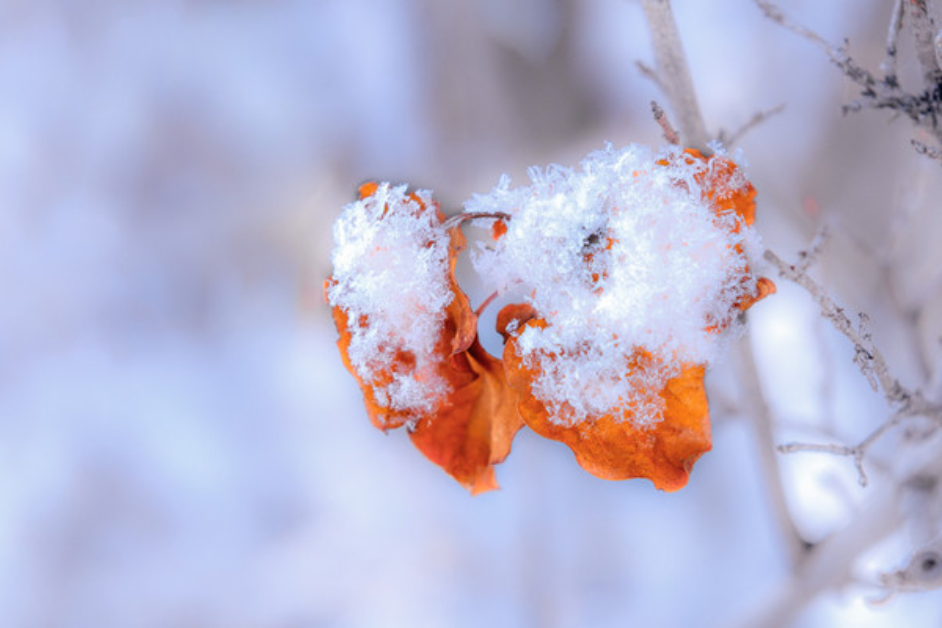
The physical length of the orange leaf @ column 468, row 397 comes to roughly 34 mm.
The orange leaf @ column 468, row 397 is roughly 15 mm across.
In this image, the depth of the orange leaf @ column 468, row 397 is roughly 115 mm.
